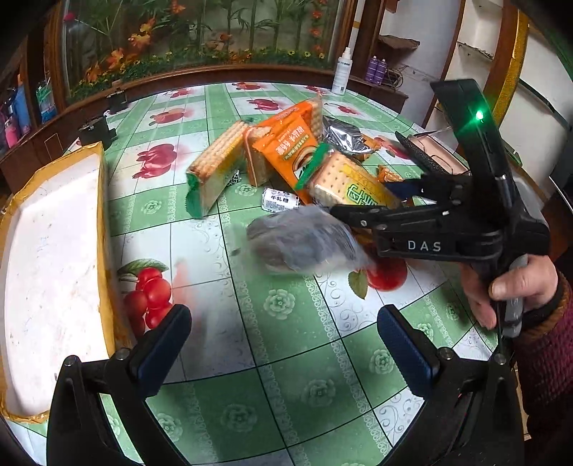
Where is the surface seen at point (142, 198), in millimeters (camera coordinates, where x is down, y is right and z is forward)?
(-47, -155, 201)

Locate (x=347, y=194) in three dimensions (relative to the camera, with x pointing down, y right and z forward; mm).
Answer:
(-39, 52, 176)

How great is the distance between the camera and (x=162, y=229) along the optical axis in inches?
7.09

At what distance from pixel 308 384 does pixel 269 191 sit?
16.4 cm

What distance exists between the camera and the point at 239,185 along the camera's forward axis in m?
0.228

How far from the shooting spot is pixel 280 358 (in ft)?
0.422

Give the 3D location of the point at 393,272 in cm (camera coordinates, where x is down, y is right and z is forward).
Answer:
(2.9, 9.9, 18.2)

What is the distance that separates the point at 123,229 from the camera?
0.568 ft

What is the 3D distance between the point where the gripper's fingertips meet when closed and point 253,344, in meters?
0.039

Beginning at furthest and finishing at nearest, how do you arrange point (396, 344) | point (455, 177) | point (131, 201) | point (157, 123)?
1. point (157, 123)
2. point (131, 201)
3. point (455, 177)
4. point (396, 344)

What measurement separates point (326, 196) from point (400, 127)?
45.2cm

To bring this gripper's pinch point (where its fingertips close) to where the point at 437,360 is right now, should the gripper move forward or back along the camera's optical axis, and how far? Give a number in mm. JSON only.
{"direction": "back", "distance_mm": 72}

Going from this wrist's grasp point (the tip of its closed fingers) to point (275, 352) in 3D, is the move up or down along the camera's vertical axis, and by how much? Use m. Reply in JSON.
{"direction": "down", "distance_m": 0.038}

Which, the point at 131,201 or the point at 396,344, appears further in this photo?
the point at 131,201

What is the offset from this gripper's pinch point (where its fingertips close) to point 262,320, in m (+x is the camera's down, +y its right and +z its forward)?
(0.020, -0.015, 0.013)

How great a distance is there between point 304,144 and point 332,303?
14.1 cm

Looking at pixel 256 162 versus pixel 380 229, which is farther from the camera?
pixel 256 162

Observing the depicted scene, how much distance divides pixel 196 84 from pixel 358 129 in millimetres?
1154

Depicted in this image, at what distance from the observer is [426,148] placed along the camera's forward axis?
1.188ft

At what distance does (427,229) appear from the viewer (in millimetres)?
103

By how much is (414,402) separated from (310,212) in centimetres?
16.8

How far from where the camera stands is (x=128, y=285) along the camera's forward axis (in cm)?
14.1

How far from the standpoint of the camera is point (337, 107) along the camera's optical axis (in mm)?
475

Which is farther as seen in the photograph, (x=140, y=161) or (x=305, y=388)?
(x=140, y=161)

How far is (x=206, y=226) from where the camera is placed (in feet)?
0.618

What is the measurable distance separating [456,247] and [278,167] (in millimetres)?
147

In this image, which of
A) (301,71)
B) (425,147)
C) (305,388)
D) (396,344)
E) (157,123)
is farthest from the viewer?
(301,71)
